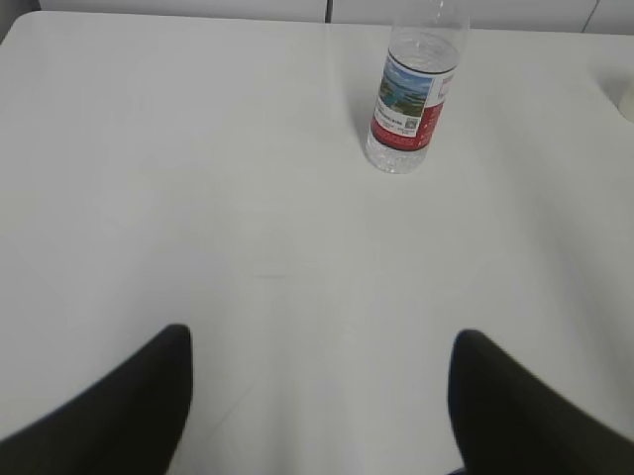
How far forward until the jaws are level with the red bottle label? Roughly is fine.
=> 330mm
gripper has to go left to reach the red bottle label? (Y/N)
=> N
My hand camera: how far up or down to the red bottle label from my aim? Roughly is fine.
=> 23mm up
